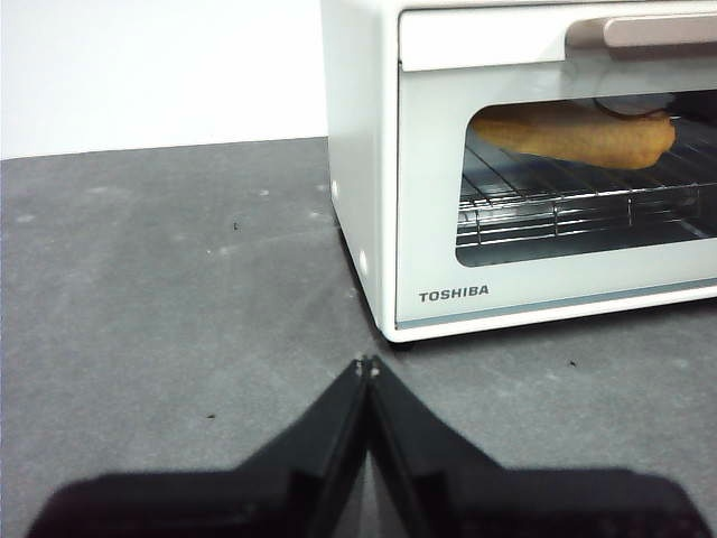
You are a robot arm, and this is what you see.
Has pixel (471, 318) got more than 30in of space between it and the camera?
No.
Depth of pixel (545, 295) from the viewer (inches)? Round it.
I'd say 12in.
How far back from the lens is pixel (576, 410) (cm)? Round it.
28cm.
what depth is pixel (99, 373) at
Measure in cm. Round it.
32cm or so.
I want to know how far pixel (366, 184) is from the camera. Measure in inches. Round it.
It's roughly 11in from the lens.
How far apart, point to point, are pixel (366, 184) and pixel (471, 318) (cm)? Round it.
Roughly 10cm.
